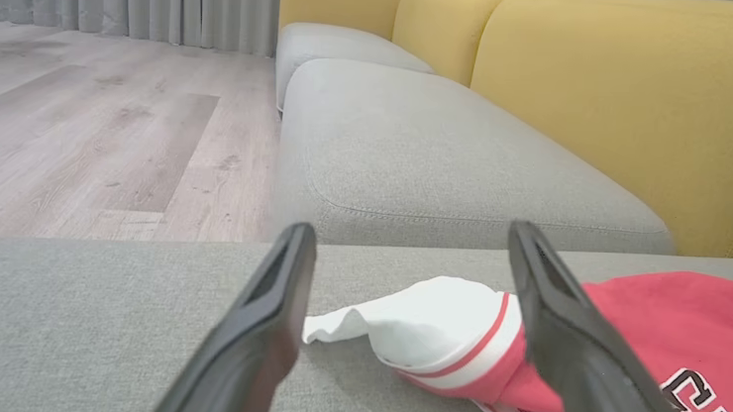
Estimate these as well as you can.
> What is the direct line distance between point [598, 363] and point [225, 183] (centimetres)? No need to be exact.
139 cm
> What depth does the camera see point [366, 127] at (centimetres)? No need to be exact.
80 cm
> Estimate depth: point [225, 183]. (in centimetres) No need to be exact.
139 cm
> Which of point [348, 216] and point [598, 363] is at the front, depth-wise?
Point [598, 363]
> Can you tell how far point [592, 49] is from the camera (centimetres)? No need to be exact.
100 cm
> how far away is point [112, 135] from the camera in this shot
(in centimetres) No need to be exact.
161 cm
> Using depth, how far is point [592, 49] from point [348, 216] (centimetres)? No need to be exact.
75 cm
